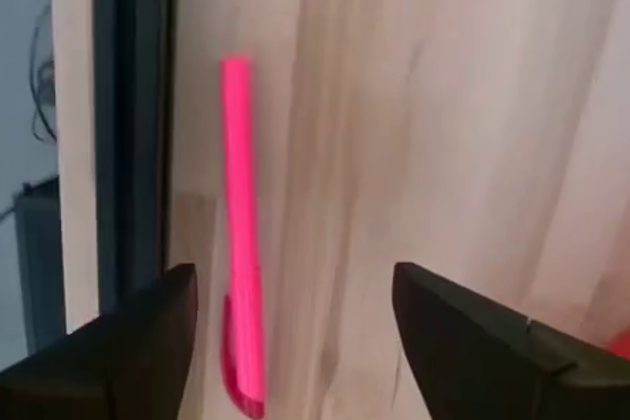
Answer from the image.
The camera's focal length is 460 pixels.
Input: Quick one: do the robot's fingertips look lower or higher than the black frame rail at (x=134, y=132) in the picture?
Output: Lower
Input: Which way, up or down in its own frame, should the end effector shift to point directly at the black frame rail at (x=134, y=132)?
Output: Up
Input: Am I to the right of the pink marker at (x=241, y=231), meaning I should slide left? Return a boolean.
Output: True
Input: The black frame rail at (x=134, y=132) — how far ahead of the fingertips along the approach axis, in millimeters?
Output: 43 mm
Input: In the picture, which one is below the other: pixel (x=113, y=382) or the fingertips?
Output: Pixel (x=113, y=382)
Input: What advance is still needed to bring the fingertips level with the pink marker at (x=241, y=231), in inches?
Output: 1.9 in
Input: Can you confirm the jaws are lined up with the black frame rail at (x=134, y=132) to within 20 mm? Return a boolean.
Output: False
